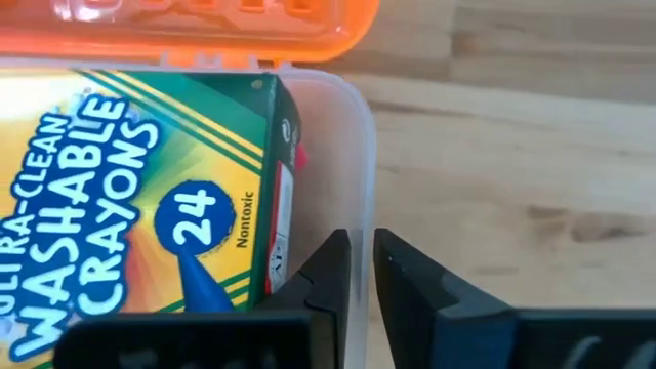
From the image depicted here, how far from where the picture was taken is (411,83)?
0.131 metres

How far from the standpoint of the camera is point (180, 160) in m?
0.082

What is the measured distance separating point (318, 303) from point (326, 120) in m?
0.077

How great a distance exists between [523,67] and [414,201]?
7.1 cm

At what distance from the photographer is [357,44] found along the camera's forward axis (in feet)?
0.419

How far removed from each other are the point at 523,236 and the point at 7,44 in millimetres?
210

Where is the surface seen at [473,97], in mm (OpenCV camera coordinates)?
(56, -35, 133)

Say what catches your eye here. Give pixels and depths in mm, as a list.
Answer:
- yellow-green crayon box (133,205): 81 mm

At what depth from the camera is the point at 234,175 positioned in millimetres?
82

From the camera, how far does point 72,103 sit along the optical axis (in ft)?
0.279

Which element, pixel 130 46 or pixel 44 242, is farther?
pixel 130 46

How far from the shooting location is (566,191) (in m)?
0.140

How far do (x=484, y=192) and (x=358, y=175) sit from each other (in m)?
0.055

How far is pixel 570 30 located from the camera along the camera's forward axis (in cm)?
13.5

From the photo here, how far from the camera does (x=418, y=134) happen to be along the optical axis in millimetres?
133

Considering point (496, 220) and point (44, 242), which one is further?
point (496, 220)

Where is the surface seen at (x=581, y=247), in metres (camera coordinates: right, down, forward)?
(0.108, 0.027, 0.143)

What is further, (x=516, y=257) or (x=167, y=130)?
(x=516, y=257)
